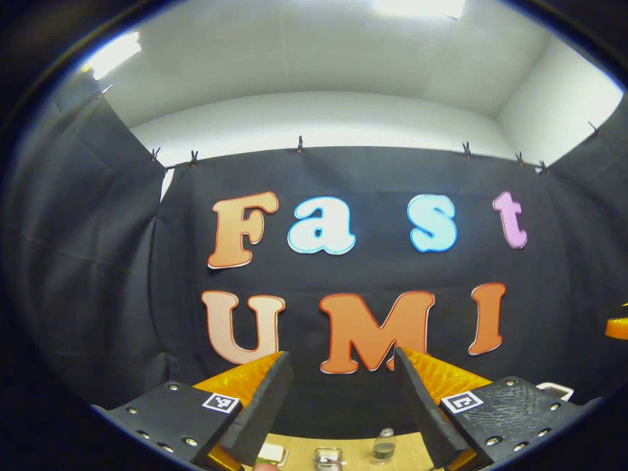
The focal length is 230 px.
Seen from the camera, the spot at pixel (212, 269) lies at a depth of 0.644 m.
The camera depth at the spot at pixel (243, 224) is 0.681 m.
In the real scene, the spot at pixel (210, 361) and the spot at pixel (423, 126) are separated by 1.619 m, point to point.
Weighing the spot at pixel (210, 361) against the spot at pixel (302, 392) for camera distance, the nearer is the spot at pixel (302, 392).
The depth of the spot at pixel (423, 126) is 1.083 m.
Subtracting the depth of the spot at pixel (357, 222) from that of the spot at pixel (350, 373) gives -0.169 m.
